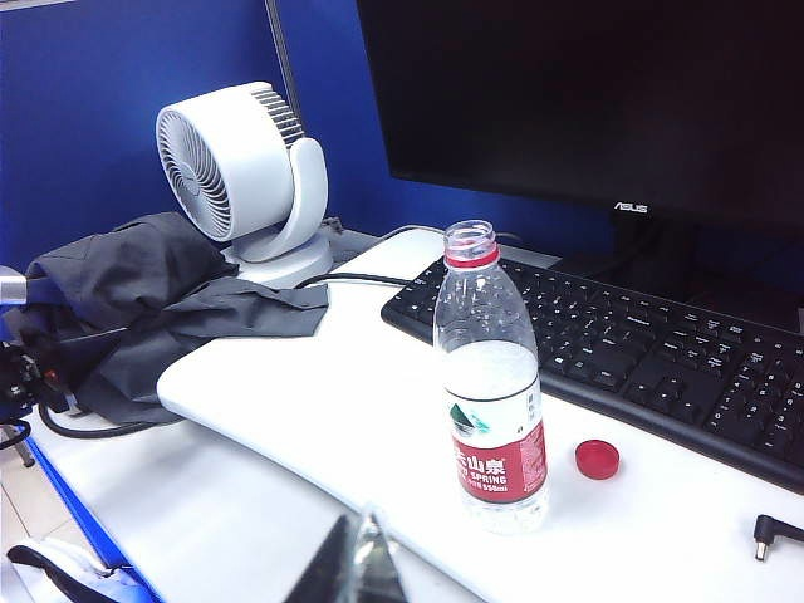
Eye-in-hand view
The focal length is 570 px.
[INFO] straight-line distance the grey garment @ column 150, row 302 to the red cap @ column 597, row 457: 51.5 cm
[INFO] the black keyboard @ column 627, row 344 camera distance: 52.8 cm
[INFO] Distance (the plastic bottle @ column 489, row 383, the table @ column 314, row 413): 26.1 cm
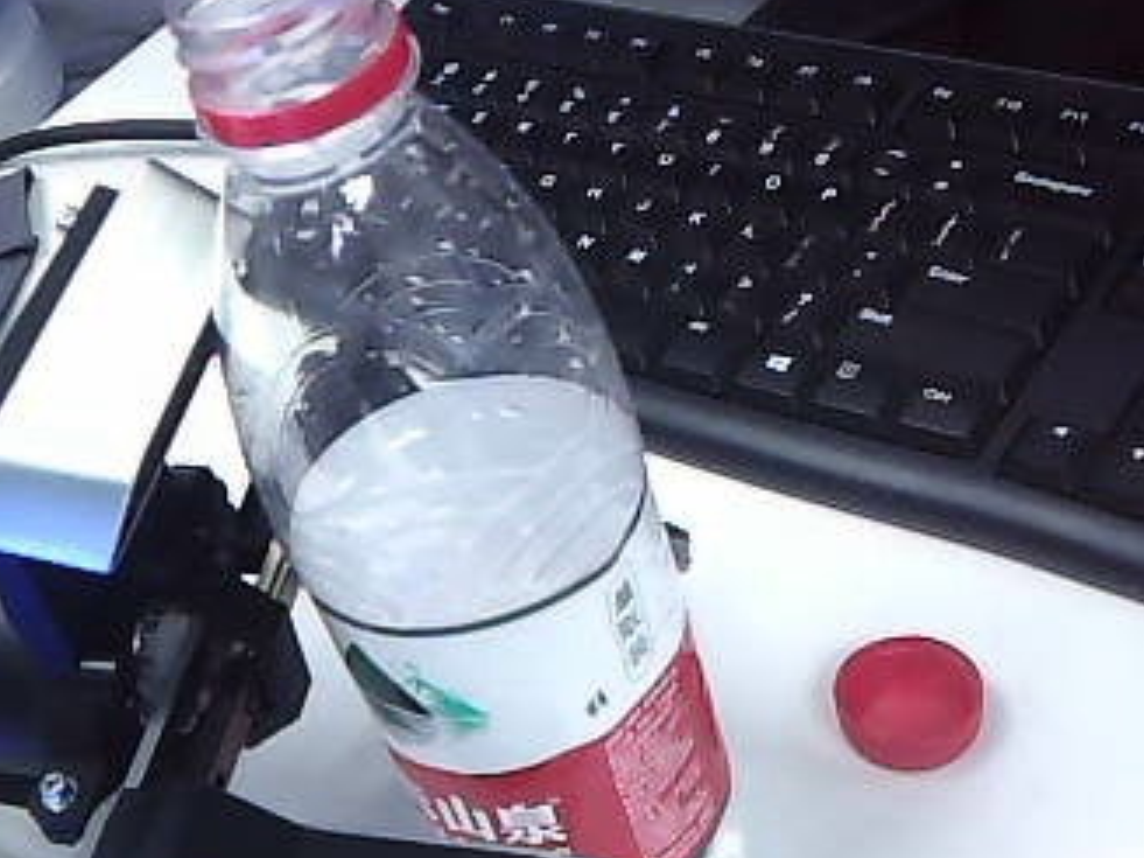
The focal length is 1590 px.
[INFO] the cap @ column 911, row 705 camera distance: 36.4 cm
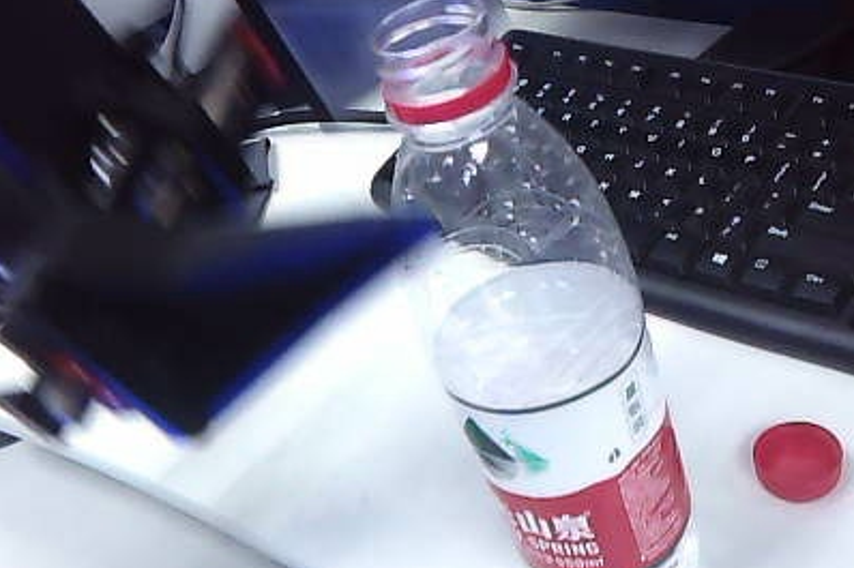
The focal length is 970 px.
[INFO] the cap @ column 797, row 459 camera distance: 37.3 cm
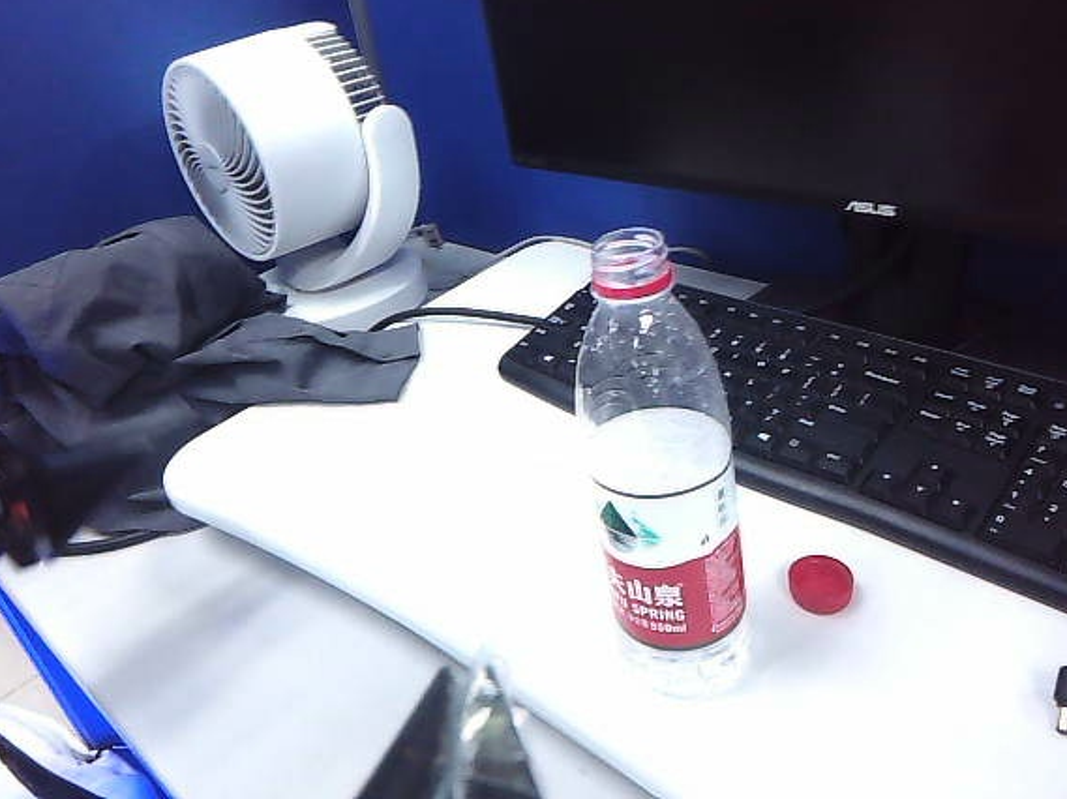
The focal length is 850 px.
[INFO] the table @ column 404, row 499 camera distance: 56.5 cm
